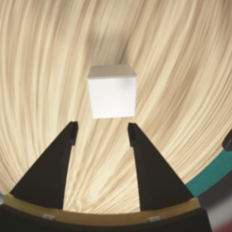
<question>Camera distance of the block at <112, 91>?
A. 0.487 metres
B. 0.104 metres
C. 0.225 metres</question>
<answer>B.</answer>
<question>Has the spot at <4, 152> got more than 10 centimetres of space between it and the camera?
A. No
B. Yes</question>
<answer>B.</answer>
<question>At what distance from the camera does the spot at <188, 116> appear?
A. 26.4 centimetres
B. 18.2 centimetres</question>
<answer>B.</answer>
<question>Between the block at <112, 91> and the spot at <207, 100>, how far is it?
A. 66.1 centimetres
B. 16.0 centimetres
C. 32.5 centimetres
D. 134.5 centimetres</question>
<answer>B.</answer>
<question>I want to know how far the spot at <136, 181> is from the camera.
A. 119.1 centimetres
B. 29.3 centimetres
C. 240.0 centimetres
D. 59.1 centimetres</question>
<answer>B.</answer>
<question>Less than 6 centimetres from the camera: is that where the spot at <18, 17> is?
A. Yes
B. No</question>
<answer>B.</answer>
